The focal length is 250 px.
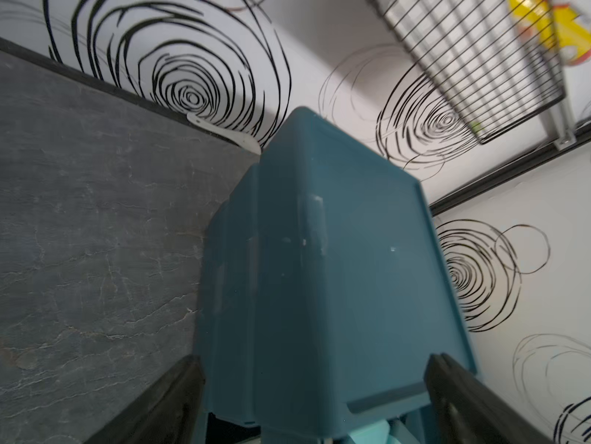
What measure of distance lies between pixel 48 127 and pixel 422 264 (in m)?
0.424

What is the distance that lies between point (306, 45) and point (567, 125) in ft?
2.003

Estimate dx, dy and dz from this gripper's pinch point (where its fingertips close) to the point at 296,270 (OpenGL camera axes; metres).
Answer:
(-0.007, 0.024, -0.057)

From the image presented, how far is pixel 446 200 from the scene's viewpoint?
780 millimetres

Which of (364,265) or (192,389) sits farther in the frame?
(364,265)

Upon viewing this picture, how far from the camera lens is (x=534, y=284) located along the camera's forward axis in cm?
58.1

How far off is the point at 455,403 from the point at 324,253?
90 millimetres

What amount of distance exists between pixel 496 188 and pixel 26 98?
97.0cm

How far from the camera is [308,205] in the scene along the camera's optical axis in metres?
0.161

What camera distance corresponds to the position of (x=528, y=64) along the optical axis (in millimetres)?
212

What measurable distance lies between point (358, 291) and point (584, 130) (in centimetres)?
78.7

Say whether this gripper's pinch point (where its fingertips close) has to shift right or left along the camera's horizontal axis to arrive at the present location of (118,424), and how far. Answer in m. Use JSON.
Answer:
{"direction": "left", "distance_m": 0.051}

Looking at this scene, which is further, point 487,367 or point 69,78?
point 487,367

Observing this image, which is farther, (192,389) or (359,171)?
(359,171)

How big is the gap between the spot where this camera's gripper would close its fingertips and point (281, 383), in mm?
59

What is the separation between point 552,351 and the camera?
1.746 ft

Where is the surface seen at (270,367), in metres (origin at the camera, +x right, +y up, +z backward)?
(-0.014, -0.084, -0.153)

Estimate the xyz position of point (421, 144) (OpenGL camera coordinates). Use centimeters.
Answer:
(30.5, 17.4, -57.8)

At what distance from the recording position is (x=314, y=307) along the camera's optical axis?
135mm

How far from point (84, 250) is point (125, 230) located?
0.040 m

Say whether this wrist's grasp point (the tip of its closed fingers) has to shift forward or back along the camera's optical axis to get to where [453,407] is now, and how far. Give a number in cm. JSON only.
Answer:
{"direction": "back", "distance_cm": 1.9}

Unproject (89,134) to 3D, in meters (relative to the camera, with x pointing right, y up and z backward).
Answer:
(-0.247, 0.099, -0.322)

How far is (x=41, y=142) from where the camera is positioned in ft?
0.956

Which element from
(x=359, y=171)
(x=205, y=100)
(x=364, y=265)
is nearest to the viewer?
(x=364, y=265)

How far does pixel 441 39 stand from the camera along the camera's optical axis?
0.618 feet

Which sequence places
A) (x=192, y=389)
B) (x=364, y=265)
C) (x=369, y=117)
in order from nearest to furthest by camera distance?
(x=192, y=389) < (x=364, y=265) < (x=369, y=117)

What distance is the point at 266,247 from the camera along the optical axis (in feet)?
0.622
